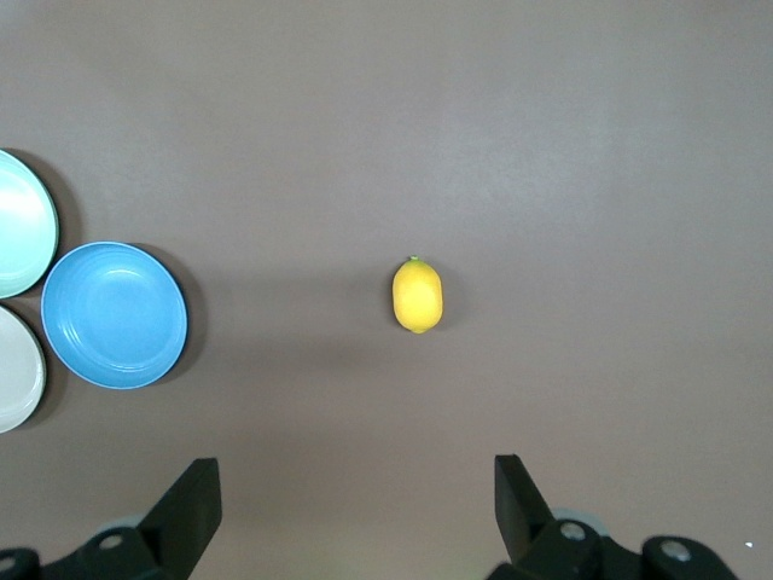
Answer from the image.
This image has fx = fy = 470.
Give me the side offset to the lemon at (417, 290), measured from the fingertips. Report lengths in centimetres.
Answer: Approximately 4.7cm to the right.
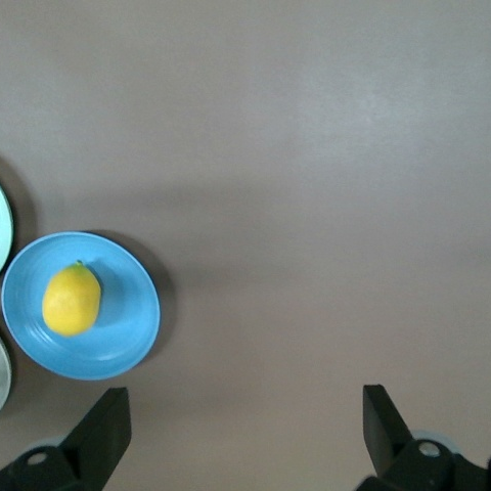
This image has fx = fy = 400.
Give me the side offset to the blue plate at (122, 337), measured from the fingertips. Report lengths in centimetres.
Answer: Approximately 18.5cm to the left.
